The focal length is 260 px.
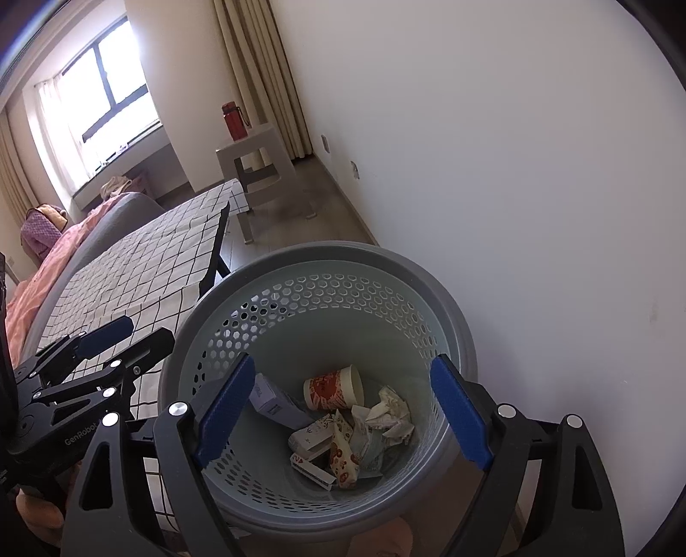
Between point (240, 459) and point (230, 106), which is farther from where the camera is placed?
point (230, 106)

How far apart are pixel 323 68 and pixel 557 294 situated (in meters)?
0.920

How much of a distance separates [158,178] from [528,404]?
2961mm

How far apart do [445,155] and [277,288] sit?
0.279 m

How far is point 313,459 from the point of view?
0.984ft

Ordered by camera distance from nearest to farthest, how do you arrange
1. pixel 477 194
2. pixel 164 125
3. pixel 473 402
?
pixel 473 402 < pixel 477 194 < pixel 164 125

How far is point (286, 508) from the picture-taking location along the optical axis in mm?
138

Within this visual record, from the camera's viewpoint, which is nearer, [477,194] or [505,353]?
[477,194]

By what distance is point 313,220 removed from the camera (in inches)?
46.48

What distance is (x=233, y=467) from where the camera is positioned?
0.607ft

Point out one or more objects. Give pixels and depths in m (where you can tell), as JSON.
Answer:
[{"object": "crumpled paper ball", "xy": [387, 413], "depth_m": 0.335}, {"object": "playing-card pack", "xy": [310, 467], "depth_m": 0.283}, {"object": "grey perforated trash basket", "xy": [326, 252], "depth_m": 0.266}, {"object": "sofa", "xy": [65, 248]}, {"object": "paper cup", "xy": [335, 387], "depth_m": 0.361}]

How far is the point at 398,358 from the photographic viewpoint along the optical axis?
11.80 inches

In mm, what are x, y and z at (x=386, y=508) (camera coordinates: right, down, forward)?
(23, 119, 103)

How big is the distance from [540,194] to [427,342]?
0.176 meters

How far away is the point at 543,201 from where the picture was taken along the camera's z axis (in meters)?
0.177

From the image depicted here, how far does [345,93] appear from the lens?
1.892 feet

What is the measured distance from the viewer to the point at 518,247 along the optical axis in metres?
0.236

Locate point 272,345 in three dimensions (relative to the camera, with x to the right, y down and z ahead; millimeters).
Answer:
(-92, 76, 325)
